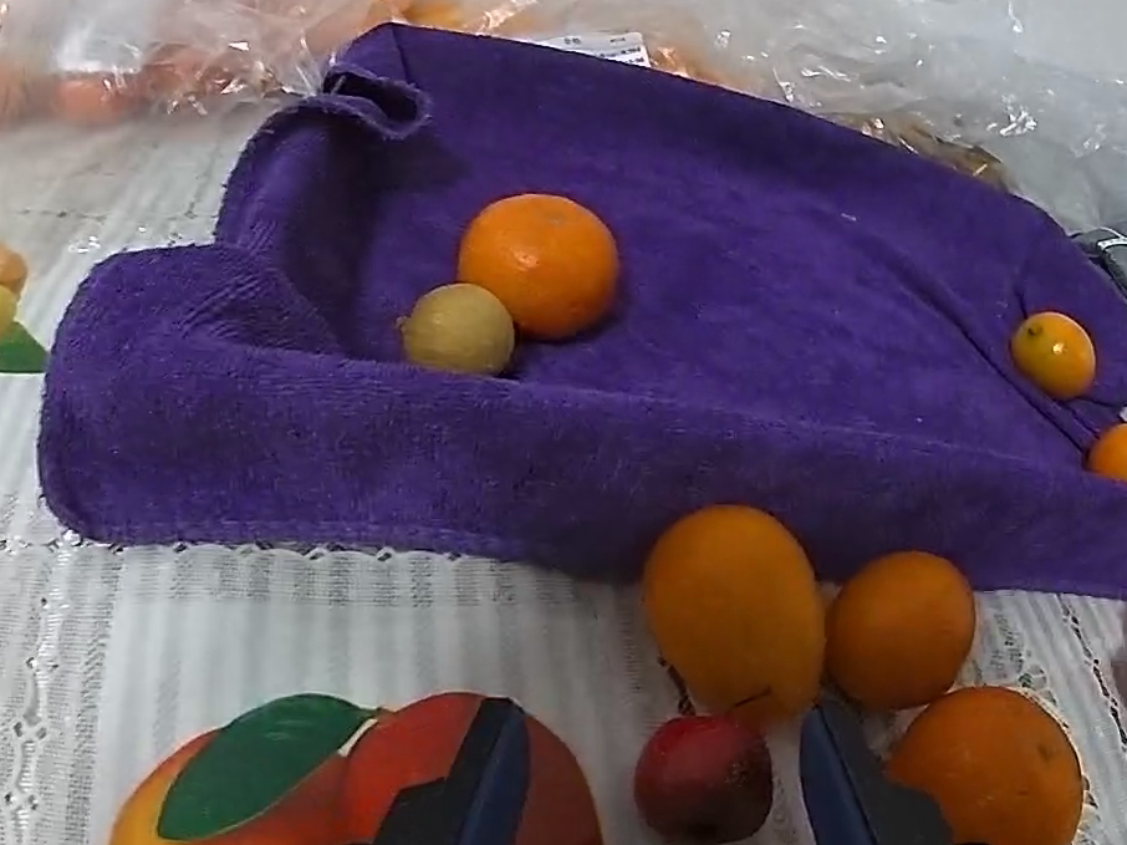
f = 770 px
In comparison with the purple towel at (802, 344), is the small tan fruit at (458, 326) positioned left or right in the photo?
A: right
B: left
B: left
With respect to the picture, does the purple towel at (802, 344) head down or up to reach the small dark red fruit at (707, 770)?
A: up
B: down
B: down
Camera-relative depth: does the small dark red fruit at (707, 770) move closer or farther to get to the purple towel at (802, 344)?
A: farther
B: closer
A: farther
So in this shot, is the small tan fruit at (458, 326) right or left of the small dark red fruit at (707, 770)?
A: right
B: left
B: left
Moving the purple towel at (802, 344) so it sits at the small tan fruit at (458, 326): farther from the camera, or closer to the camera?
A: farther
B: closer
B: closer
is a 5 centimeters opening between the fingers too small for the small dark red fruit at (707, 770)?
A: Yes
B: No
B: No
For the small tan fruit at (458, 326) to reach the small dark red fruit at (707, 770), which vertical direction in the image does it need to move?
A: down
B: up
A: down
